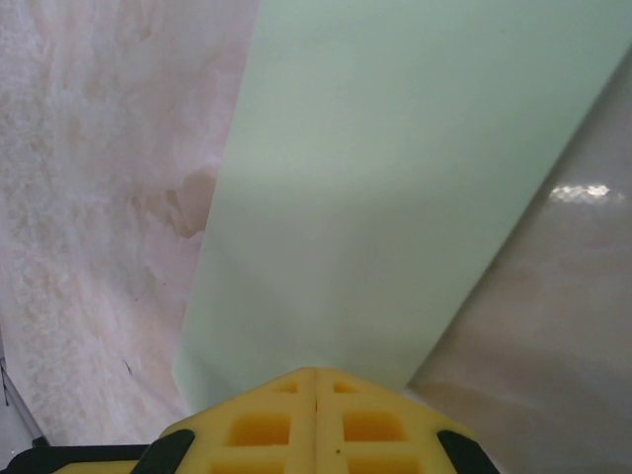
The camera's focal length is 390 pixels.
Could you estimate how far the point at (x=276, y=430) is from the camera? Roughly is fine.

3 inches.

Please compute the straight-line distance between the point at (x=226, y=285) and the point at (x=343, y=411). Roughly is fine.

3 inches.

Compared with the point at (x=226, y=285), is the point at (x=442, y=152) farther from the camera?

No.

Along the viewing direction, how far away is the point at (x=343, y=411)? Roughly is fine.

3 inches.

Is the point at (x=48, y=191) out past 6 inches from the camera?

Yes.

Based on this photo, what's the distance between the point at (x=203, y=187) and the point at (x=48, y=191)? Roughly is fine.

8 inches.

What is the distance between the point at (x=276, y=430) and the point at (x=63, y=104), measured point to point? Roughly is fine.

10 inches.

